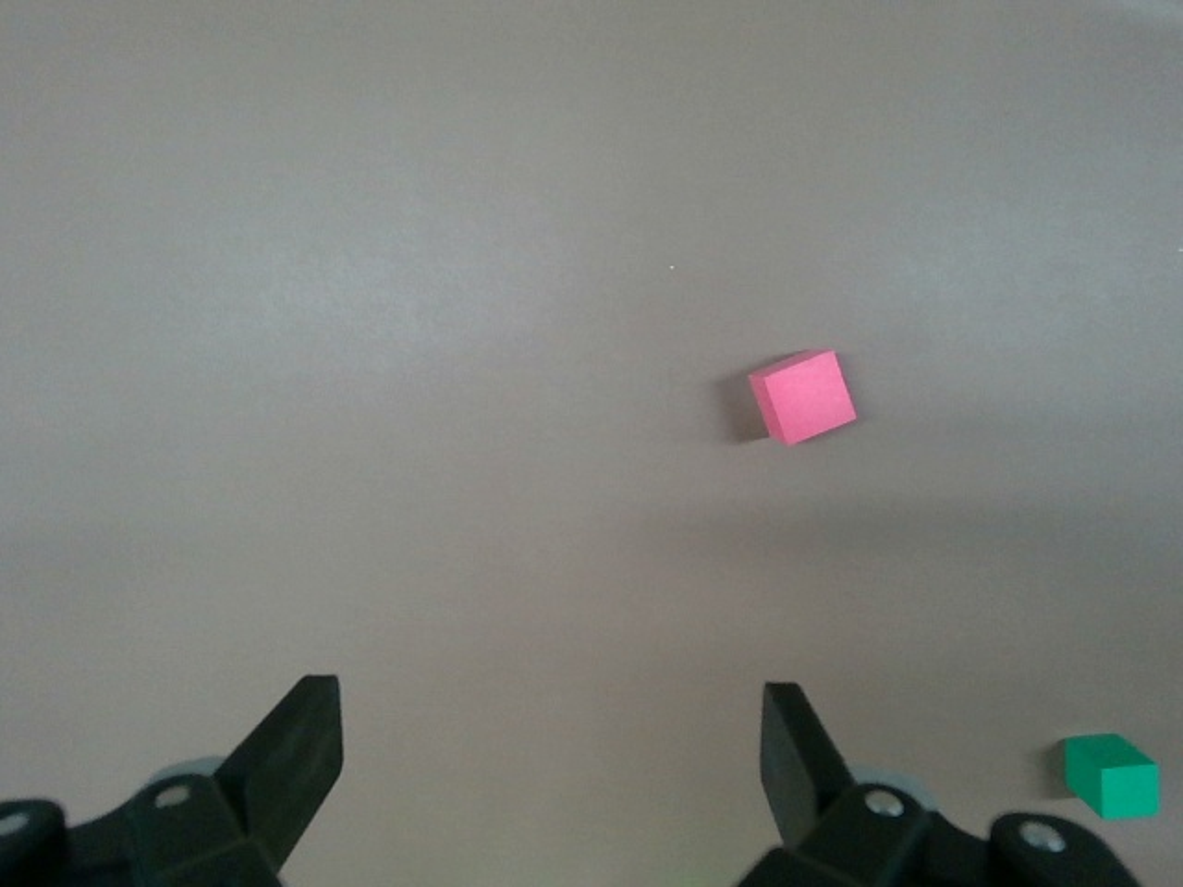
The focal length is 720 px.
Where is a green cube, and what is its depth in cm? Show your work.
Pixel: (1109, 775)
Endpoints: (1111, 734), (1111, 817)
Apparent size = 817 − 734 = 83 px
True size ≈ 7.2 cm
Distance from the camera = focal length × true size ÷ apparent size = 720 × 7.2 ÷ 83 = 62.5 cm
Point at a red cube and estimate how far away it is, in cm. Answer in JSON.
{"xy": [803, 398], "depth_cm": 57.0}
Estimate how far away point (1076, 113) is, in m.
0.591
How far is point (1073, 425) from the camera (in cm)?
63.0
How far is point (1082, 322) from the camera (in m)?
0.617
